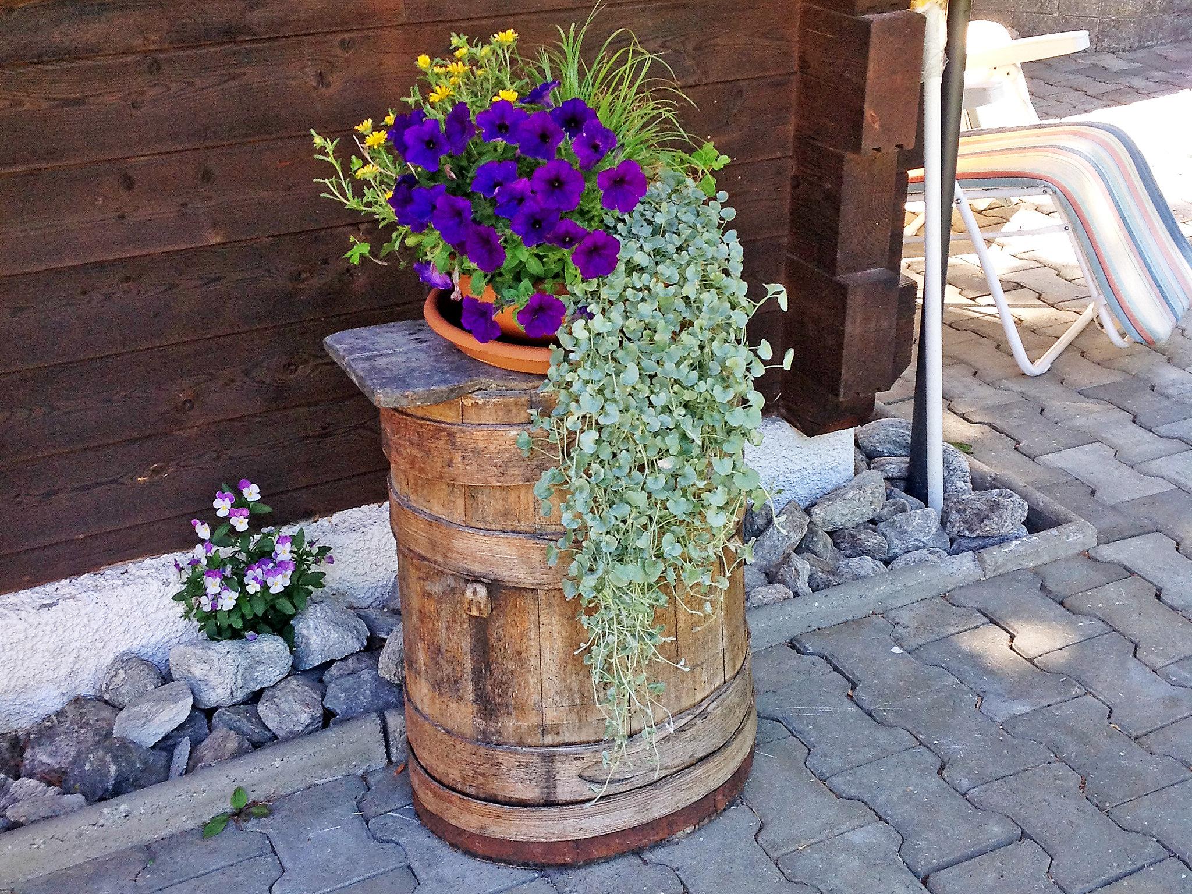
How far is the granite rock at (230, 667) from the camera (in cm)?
276.8
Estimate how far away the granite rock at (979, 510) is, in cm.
335.2
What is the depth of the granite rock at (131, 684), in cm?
281.6
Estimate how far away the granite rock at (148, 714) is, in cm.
267.0
